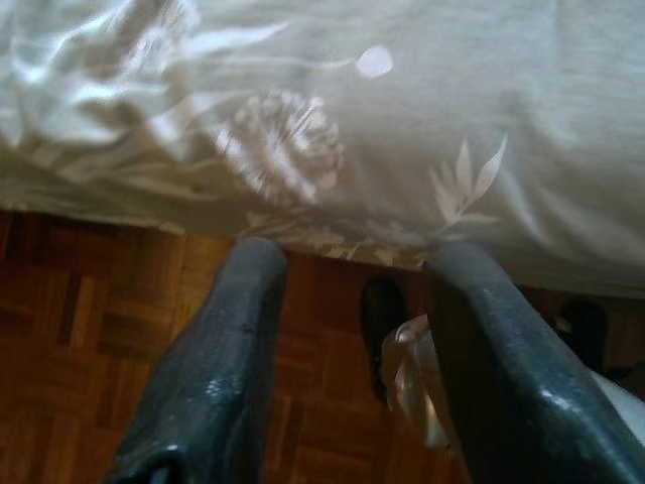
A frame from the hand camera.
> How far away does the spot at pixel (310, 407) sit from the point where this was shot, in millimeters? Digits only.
716
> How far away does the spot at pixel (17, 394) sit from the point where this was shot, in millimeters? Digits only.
792
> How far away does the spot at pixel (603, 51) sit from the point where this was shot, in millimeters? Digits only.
223
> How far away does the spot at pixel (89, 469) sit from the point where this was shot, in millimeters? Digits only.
766
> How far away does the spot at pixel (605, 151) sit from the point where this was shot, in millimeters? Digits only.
226
